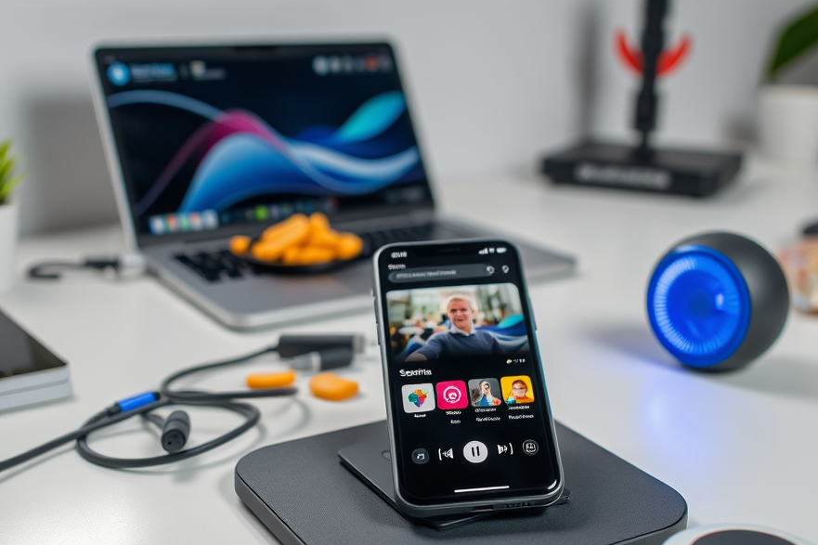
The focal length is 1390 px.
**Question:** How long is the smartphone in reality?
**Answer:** around 144 millimetres

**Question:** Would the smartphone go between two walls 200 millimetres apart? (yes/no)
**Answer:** yes

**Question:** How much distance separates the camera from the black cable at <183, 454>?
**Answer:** around 764 millimetres

